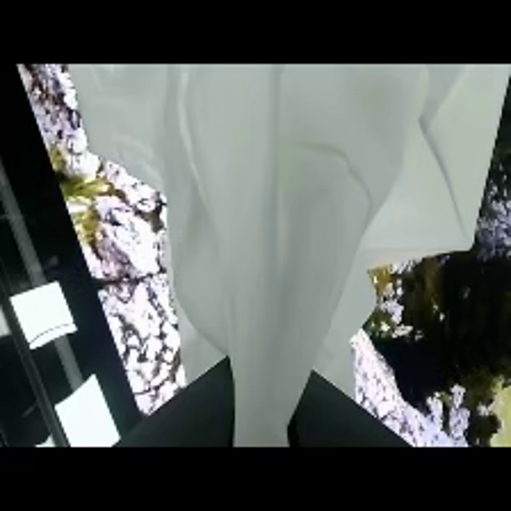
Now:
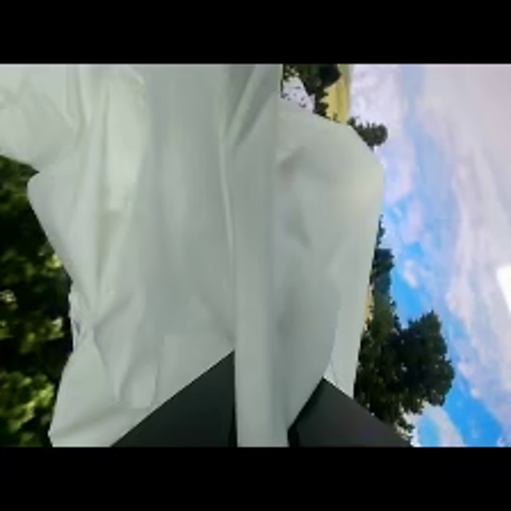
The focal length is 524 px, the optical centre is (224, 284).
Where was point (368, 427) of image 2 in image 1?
on the gripper
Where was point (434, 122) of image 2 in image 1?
out of view
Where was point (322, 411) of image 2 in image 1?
on the gripper
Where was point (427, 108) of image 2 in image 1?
out of view
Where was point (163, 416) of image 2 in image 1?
on the gripper
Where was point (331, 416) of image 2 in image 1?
on the gripper
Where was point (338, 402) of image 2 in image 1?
on the gripper
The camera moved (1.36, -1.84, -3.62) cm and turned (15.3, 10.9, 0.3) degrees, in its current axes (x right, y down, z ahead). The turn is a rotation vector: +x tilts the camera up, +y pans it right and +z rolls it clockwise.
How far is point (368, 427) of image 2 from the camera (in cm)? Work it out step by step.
Match in image 1: it moves with the camera, so can't triangulate
Depth by eye ≈ 11.4 cm
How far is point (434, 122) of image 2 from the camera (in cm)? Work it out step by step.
Match in image 1: out of view, so can't triangulate
Depth by eye ≈ 52.4 cm
